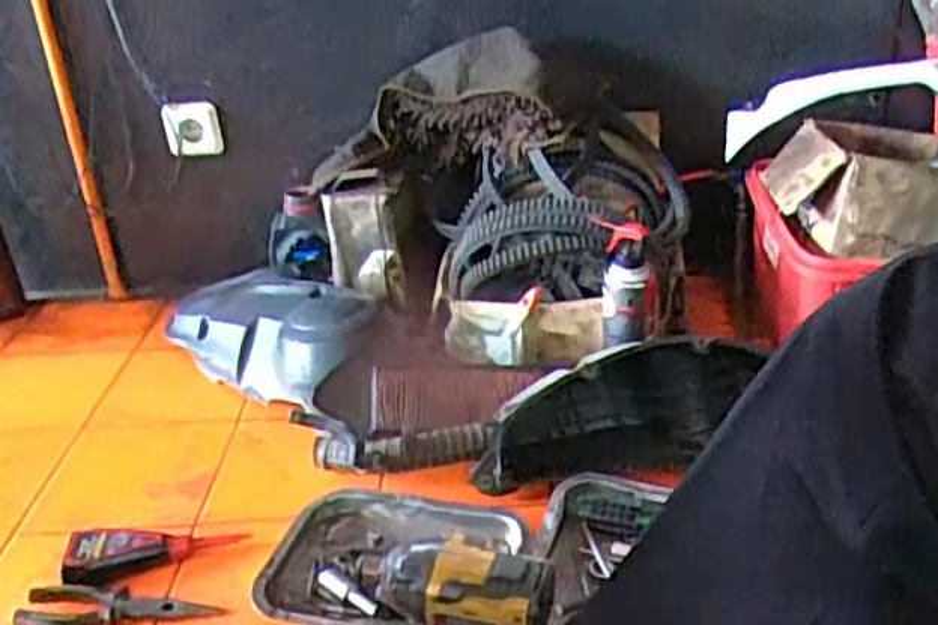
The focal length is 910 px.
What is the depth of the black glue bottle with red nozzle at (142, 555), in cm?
95.9
